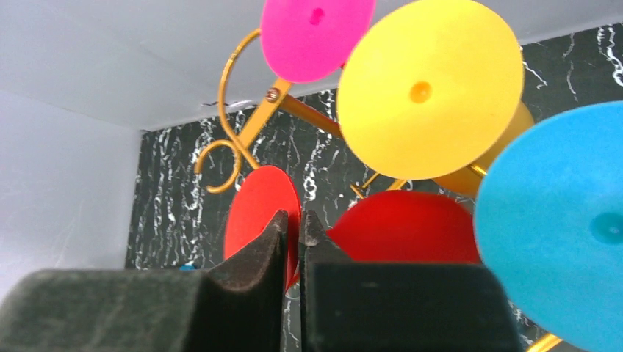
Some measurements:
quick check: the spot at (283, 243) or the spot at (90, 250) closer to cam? the spot at (283, 243)
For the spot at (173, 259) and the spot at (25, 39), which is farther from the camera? the spot at (173, 259)
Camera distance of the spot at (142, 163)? roughly 86.4 cm
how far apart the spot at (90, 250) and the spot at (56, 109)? roughly 35.1 cm
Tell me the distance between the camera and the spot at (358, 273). roughly 3.3 cm
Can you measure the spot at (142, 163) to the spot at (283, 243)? roughly 88.2 cm
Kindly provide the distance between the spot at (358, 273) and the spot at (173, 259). roughly 78.4 cm
